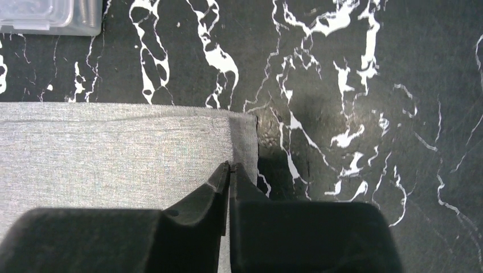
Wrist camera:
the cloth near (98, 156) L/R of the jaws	left
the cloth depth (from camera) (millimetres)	204
